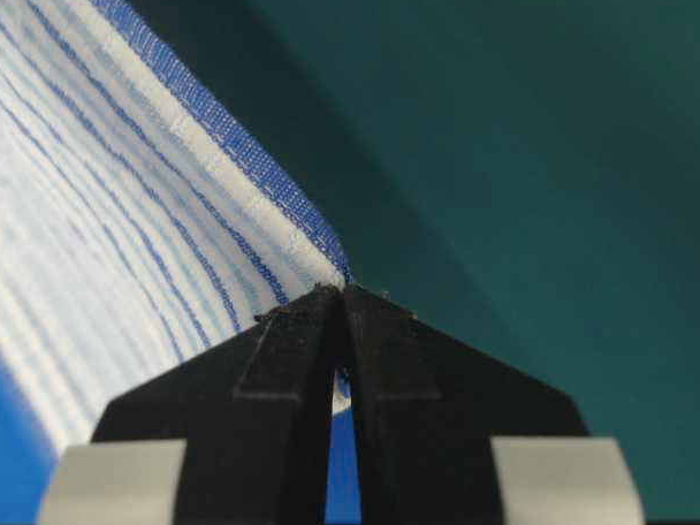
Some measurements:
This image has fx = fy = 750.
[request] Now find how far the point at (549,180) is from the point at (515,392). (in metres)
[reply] 0.180
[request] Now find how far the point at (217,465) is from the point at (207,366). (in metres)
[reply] 0.023
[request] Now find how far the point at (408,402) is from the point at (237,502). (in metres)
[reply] 0.023
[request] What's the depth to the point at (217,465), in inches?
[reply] 3.0
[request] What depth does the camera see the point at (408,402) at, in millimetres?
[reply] 88
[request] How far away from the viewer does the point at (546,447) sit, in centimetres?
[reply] 7.8
